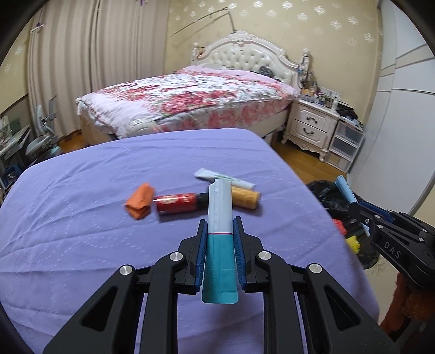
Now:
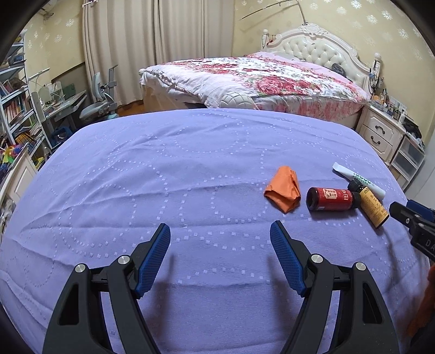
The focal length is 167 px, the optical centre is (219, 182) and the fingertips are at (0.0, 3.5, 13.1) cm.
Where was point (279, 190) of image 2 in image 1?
[132, 203]
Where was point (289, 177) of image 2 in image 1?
[141, 192]
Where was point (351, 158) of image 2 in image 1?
[228, 159]
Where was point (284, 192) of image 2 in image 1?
[134, 204]
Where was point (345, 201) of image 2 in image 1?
[188, 203]
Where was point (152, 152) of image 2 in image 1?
[67, 187]
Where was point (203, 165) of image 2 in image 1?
[94, 193]
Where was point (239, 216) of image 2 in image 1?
[107, 225]
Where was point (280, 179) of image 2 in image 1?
[135, 195]
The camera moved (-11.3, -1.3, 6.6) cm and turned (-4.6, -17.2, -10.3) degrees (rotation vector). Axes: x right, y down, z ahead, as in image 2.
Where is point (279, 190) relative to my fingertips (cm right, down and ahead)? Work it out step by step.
Same point in image 1: (132, 203)
Lens distortion: too large to triangulate
Depth by eye ≈ 15.9 cm
Right of the camera ≈ 5.9 cm
Down from the camera ≈ 0.7 cm
Offset = (right, down, depth) - fingertips = (5.9, 0.7, 15.9) - (0.0, 3.5, 13.1) = (5.9, -2.8, 2.8) cm
Is that point where the fingertips would close? no
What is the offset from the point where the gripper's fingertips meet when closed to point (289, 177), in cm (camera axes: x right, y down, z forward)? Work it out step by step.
Same point in image 1: (141, 192)
Lens distortion: too large to triangulate
Depth by eye ≈ 16.9 cm
Right of the camera ≈ 7.4 cm
Down from the camera ≈ -0.6 cm
Offset = (right, down, depth) - fingertips = (7.4, -0.6, 16.9) - (0.0, 3.5, 13.1) = (7.4, -4.1, 3.8) cm
Is that point where the fingertips would close? no
